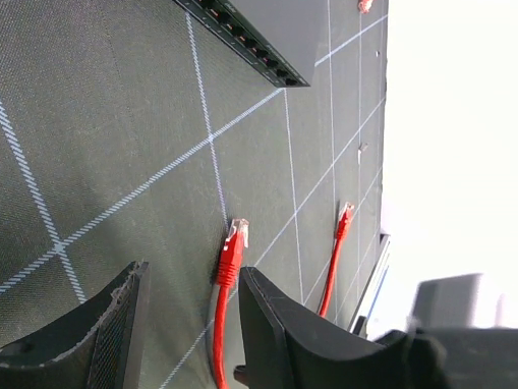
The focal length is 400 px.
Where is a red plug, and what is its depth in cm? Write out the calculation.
Location: (231, 259)
Endpoints: (216, 381), (237, 218)
Span in pixels = √((237 - 216)² + (381 - 218)²) = 164 px
Physical span ≈ 11.0 cm
Depth = focal length · physical span / span in pixels = 400 · 11.0 / 164 = 26.8 cm
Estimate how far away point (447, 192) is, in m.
0.654
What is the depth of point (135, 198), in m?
0.181
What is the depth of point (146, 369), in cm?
20.4
